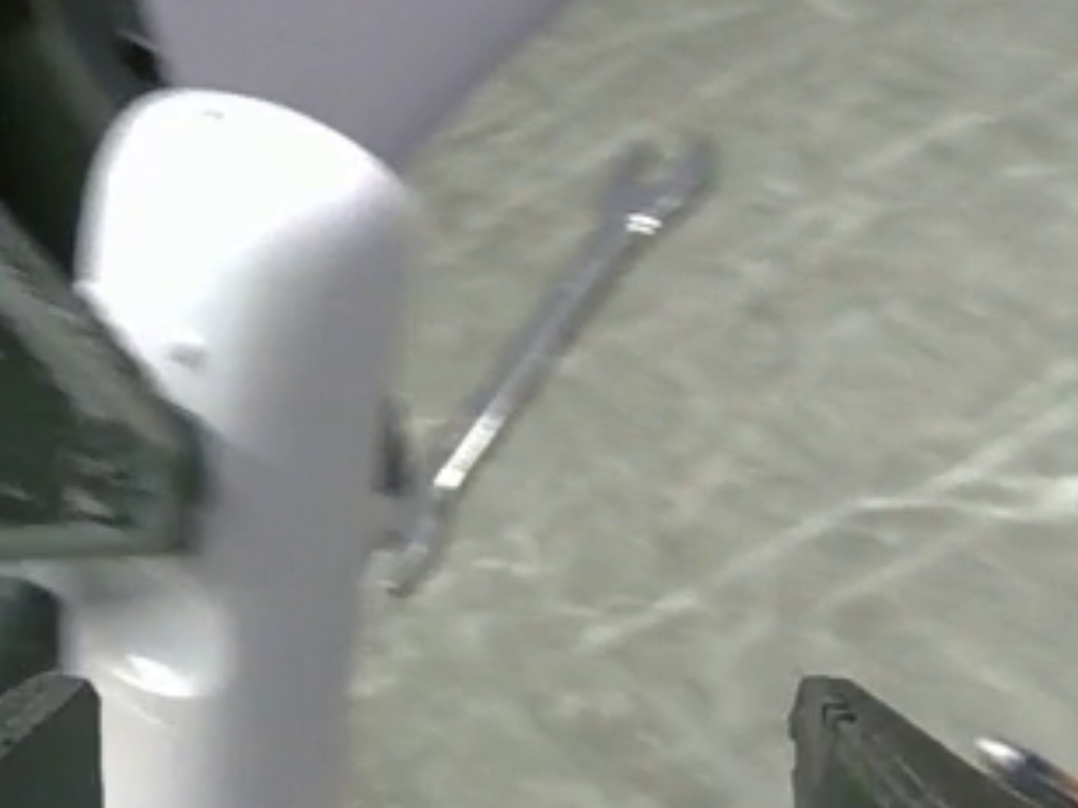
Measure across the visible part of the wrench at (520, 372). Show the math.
Actual size ≈ 20.3 cm
Endpoints: (399, 539), (692, 137)
Apparent size = √((692 - 399)² + (539 - 137)²) = 497 px
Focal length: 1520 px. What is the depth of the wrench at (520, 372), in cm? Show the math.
Depth = focal length × actual size / apparent size = 1520 × 20.3 / 497 = 62.1 cm
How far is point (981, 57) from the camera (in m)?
0.553
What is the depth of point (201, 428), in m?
0.162
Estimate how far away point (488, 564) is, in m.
0.564
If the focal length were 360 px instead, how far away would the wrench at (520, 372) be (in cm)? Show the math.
Depth = focal length × actual size / apparent size = 360 × 20.3 / 497 = 14.7 cm
